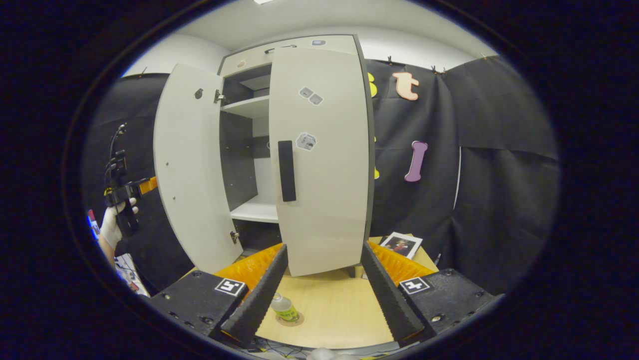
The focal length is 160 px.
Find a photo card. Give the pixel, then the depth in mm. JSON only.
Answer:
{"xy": [400, 245], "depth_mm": 639}

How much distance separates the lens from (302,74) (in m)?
0.331

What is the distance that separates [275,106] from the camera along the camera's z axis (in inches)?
13.44

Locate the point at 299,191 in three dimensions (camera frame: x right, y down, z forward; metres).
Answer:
(-0.052, 0.022, 0.400)

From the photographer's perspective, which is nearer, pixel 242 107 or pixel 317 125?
pixel 317 125

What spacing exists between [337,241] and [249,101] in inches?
23.25

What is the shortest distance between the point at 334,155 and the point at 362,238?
12.05 inches

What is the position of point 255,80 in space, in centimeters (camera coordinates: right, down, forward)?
(-27.7, -50.2, 50.8)

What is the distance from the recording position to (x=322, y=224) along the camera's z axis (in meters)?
0.433

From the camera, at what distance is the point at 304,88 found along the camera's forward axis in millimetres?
342

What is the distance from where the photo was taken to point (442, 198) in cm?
88.2

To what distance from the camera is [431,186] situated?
0.892 meters

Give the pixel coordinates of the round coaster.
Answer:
(299, 320)

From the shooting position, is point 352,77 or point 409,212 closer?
point 352,77

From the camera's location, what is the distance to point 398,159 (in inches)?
35.07

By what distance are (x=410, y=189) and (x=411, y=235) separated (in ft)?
1.170

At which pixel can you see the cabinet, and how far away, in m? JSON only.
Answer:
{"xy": [250, 150], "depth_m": 0.711}

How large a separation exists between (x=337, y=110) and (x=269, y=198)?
22.21 inches

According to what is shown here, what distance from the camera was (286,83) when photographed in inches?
13.03

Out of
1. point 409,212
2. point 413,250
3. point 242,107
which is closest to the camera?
point 242,107

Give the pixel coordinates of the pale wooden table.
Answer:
(335,310)
